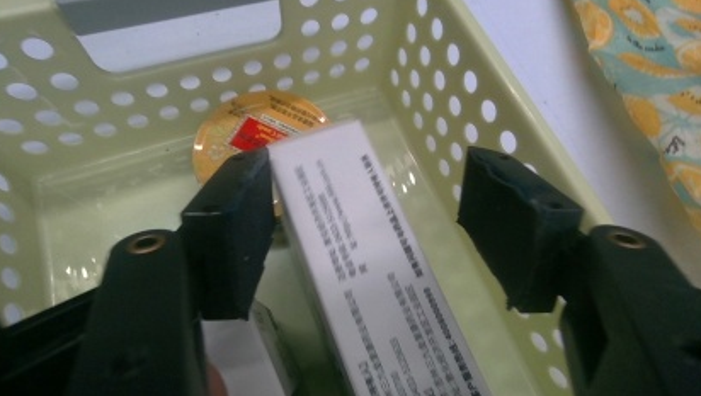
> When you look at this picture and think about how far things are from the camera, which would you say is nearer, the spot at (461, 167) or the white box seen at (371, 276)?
The white box seen at (371, 276)
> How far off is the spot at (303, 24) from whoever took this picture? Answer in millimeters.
169mm
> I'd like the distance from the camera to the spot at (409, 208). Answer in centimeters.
19.9cm
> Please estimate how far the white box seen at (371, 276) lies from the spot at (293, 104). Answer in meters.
0.128m
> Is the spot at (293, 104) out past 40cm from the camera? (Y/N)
N
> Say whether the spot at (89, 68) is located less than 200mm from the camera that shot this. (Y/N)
Y
